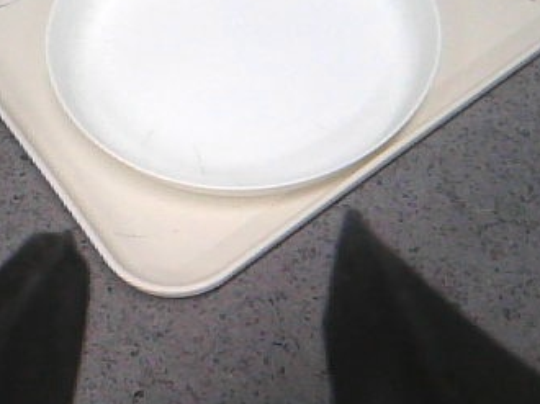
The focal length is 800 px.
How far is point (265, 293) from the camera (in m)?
0.319
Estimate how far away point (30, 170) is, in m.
0.360
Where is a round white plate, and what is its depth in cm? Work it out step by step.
Pixel: (244, 40)
Endpoints: (46, 44), (439, 44)
Apparent size = 439 - 46 = 393 px
Real size ≈ 18.2 cm
Depth = focal length · real size / apparent size = 800 · 18.2 / 393 = 37.0 cm
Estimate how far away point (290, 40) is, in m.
0.391
